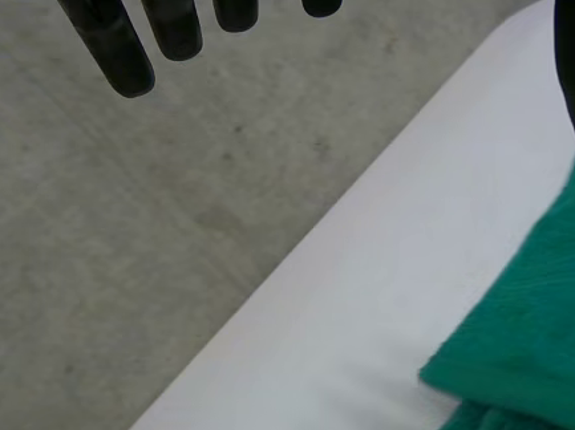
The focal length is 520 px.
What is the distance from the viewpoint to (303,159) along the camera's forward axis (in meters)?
0.73

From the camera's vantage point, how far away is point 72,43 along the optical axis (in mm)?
628

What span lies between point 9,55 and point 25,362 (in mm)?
340

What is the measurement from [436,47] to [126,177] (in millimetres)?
527

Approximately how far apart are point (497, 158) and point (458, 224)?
0.293 ft

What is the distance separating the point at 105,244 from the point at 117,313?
82mm

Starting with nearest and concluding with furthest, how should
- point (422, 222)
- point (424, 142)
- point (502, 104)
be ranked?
1. point (422, 222)
2. point (502, 104)
3. point (424, 142)

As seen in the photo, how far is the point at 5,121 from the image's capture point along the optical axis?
0.60 meters

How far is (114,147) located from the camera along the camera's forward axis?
640 millimetres

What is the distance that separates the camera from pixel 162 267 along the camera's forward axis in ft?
2.14

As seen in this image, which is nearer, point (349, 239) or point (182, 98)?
point (349, 239)

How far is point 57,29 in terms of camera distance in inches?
24.53

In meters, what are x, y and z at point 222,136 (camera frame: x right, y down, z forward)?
(-0.083, -0.103, 0.690)

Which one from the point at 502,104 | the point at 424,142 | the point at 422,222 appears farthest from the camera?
the point at 424,142

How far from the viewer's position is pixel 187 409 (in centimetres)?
53.8

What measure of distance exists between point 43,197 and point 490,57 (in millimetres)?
628

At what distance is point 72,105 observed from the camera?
2.050 feet

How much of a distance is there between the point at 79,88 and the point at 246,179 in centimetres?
22.5

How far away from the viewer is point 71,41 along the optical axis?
0.63m

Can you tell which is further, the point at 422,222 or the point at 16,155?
the point at 16,155

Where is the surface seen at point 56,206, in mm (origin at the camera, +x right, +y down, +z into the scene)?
(-259, -10, 613)

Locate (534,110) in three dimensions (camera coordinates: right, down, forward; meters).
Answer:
(0.241, -0.102, 0.487)
